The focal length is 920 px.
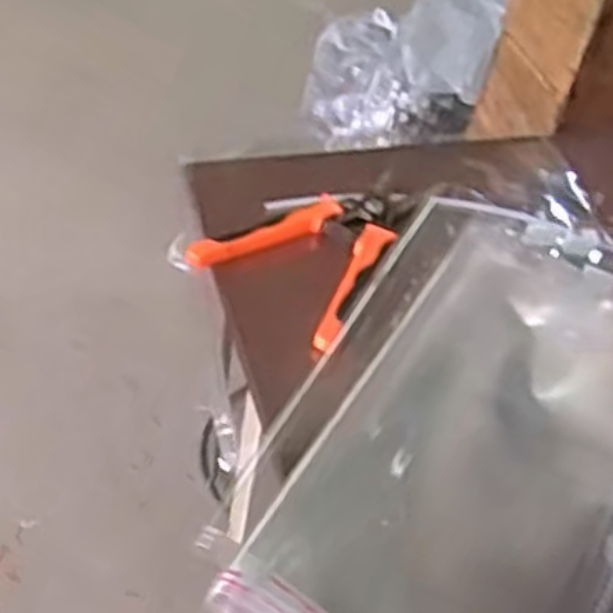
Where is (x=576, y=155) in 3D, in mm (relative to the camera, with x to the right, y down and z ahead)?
(239, -134, 844)

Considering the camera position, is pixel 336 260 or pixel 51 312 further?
pixel 51 312

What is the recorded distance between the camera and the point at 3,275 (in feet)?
5.726

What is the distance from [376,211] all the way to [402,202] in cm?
2.9

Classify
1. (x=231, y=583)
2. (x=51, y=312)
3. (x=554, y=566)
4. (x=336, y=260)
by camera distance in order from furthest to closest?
(x=51, y=312)
(x=336, y=260)
(x=554, y=566)
(x=231, y=583)

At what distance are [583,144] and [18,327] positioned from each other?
3.686 feet

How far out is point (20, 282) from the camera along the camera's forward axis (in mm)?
1735

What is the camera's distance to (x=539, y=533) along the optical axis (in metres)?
0.538

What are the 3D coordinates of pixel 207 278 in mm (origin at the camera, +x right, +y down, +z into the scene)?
(-71, -20, 661)

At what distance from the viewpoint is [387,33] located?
6.184 ft

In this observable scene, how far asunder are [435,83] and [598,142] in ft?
3.297

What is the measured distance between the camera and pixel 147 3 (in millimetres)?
2379

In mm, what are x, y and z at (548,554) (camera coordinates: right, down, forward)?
(137, 141, 528)

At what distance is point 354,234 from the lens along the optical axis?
2.327 feet

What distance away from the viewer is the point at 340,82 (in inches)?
75.38

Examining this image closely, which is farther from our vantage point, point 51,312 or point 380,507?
point 51,312

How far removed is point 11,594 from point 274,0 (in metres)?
1.792

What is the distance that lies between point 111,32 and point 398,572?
201.6 cm

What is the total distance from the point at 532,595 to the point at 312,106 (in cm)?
160.3

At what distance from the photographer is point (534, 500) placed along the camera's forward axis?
1.814ft

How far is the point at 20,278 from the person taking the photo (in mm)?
1743

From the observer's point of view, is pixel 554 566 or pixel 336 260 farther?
pixel 336 260

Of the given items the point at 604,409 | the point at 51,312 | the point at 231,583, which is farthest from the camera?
the point at 51,312
